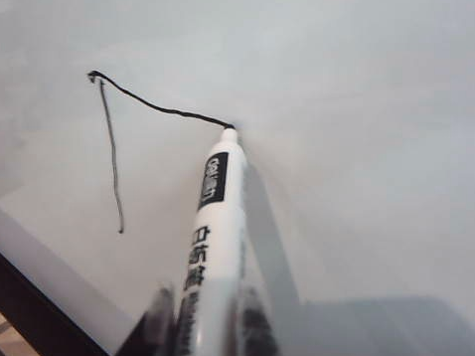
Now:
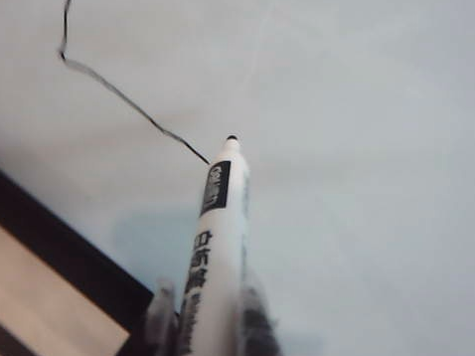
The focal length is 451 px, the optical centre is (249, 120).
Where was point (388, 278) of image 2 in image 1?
out of view
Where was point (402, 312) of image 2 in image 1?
out of view
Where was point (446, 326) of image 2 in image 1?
out of view
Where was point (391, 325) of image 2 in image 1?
out of view
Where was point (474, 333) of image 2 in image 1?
out of view
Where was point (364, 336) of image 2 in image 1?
out of view
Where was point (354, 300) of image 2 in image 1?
out of view
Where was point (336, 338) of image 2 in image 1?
out of view
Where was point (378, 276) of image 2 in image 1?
out of view
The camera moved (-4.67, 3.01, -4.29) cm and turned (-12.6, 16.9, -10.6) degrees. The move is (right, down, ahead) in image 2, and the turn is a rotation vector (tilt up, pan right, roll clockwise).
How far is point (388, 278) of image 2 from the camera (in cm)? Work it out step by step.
Match in image 1: out of view, so can't triangulate
Estimated depth ≈ 25.6 cm
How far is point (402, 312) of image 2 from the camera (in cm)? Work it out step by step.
Match in image 1: out of view, so can't triangulate
Estimated depth ≈ 26.3 cm
